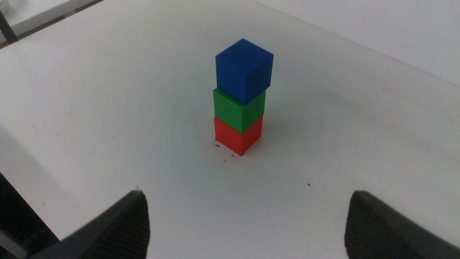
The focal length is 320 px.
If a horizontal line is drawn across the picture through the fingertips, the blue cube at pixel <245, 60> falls above it.
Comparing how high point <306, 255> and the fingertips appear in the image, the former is lower.
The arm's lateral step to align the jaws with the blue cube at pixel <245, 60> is 1.1 cm right.
